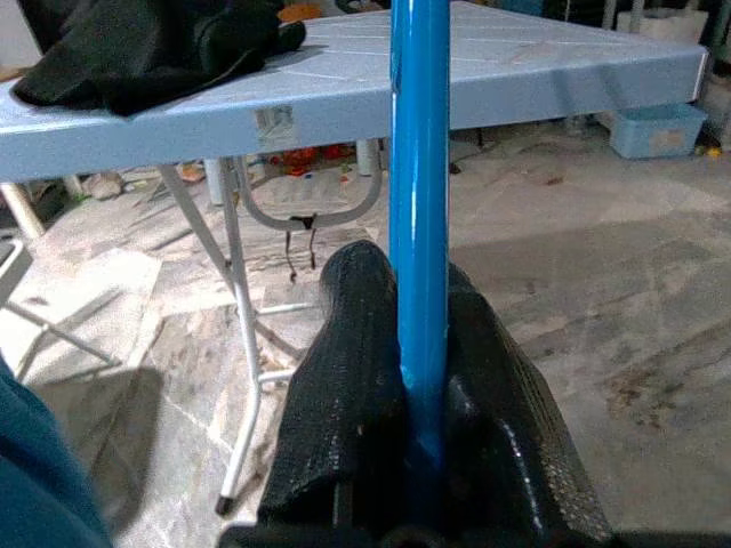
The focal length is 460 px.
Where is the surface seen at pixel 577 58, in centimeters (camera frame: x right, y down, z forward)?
(18.8, -18.7, 41.2)

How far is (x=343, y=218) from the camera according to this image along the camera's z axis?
0.909 m

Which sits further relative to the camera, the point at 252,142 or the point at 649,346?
the point at 649,346

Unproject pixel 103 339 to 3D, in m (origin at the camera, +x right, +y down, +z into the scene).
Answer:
(-0.747, 0.202, 1.321)

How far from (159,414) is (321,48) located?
2.908 feet

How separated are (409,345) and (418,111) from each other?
0.033 metres

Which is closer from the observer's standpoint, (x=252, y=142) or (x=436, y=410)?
(x=436, y=410)

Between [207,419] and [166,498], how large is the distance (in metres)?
0.184

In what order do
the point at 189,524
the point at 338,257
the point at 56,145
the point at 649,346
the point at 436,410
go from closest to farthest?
the point at 436,410 → the point at 338,257 → the point at 56,145 → the point at 189,524 → the point at 649,346

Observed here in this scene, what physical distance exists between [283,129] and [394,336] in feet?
1.176

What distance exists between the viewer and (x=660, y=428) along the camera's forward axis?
90.6 cm

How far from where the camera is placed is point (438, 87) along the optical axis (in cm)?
6.8

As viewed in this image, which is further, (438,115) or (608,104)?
(608,104)

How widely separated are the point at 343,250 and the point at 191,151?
0.360 metres

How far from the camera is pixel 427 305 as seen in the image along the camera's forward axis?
2.46 inches

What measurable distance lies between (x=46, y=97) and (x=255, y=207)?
0.473 metres

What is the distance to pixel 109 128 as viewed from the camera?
14.94 inches

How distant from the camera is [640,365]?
1.035 metres

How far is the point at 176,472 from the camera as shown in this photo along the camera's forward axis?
944 millimetres

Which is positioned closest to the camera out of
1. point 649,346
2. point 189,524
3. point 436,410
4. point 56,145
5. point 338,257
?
point 436,410

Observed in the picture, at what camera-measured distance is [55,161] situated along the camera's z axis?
40.0 centimetres

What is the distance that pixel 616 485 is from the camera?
82.6 centimetres

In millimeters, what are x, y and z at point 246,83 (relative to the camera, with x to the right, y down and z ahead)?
(-114, -177, 444)
